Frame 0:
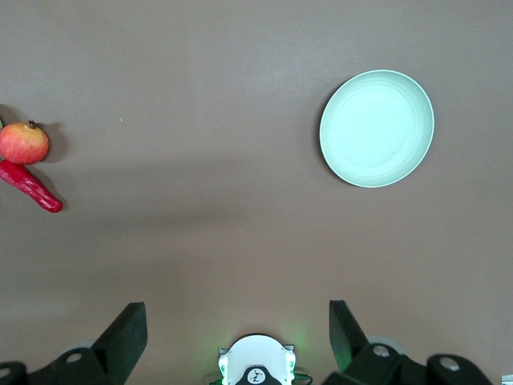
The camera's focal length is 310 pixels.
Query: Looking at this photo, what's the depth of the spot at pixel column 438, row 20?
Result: 56.5 centimeters.
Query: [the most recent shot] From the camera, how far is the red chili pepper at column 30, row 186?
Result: 60.5 centimeters.
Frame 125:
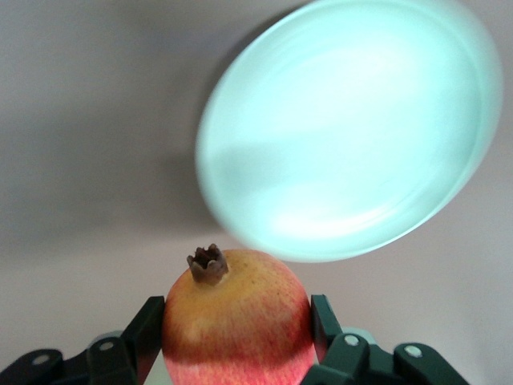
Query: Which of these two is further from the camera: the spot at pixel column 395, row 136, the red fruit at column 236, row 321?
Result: The spot at pixel column 395, row 136.
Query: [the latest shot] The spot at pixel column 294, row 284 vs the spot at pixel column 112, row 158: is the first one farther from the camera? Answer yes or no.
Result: No.
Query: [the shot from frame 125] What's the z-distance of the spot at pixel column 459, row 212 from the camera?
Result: 31.4 centimeters.
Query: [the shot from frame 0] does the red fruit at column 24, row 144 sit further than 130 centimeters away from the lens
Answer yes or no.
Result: No.
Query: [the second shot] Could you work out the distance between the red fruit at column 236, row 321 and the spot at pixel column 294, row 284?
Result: 3.4 centimeters.
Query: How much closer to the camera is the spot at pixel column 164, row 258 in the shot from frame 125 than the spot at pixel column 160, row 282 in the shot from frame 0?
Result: 38.7 centimeters.
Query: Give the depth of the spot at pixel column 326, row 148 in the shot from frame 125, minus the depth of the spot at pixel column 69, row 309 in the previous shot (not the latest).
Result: -46.2 centimeters.
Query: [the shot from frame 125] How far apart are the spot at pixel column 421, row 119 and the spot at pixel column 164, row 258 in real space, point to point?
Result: 26.6 centimeters.
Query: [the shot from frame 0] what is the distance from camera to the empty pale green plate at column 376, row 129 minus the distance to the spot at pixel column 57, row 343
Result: -12.6 centimeters.
